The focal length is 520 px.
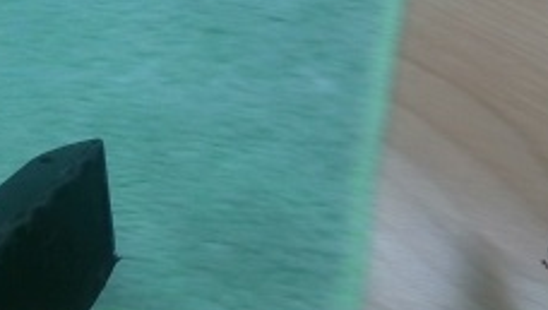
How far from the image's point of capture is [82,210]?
0.271ft

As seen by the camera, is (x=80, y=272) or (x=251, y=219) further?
(x=251, y=219)

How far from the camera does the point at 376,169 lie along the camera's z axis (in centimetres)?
13.2

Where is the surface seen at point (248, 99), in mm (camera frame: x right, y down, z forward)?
(-7, -15, 143)

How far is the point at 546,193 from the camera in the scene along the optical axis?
12.7cm

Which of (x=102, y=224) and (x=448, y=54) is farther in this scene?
(x=448, y=54)

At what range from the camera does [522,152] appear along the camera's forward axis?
0.132 metres

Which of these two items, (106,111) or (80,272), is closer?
(80,272)

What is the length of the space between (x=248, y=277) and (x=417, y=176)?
0.048 m

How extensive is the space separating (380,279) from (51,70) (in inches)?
4.22

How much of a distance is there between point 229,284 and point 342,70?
0.213ft

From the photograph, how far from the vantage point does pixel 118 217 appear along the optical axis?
131 millimetres

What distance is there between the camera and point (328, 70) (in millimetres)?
145

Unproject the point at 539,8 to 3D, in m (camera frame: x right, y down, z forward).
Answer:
(0.078, -0.043, 0.150)

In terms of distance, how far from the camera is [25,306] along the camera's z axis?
67 mm

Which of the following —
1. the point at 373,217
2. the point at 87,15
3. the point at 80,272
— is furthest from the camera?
the point at 87,15

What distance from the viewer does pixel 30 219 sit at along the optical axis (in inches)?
2.70

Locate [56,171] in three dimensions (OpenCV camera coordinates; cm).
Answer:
(-3.3, 0.2, 8.0)

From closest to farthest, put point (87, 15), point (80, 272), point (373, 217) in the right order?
point (80, 272), point (373, 217), point (87, 15)

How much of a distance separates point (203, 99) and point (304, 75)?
2.9cm

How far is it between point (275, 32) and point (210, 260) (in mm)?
68

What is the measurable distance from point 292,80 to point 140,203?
5.2 cm

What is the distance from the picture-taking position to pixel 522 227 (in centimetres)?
12.4
